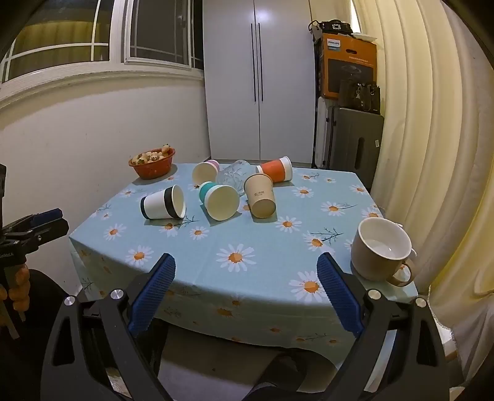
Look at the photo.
To nest the pink-banded cup at pixel x=204, y=172 onto the beige mug, which horizontal direction must the pink-banded cup at pixel x=204, y=172 move as the camera sees it: right or left? Answer: Right
If you slide a card upward over the picture from the bottom, which of the beige mug or the orange cup at pixel x=275, y=169 disappears sooner? Answer: The beige mug
Is the claim 'the beige mug is nearer the camera than the pink-banded cup at pixel x=204, y=172' false? Answer: No
Seen from the camera, which direction should I sweep my arm to get from the beige mug over to the pink-banded cup at pixel x=204, y=172: left or right? Answer: Left
